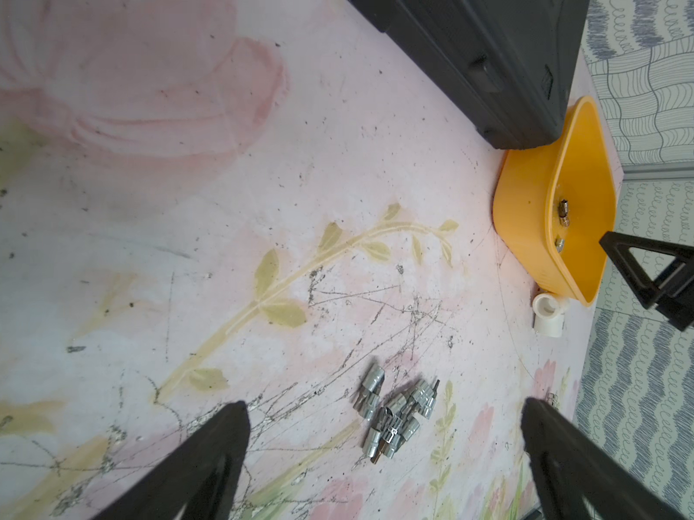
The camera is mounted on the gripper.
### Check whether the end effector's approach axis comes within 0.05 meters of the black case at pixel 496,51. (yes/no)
no

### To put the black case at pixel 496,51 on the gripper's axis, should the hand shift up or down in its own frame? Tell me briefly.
Move up.

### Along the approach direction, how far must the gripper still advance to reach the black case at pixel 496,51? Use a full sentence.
Depth-wise, along the approach, the black case at pixel 496,51 lies in front of the fingers by 15.8 centimeters.

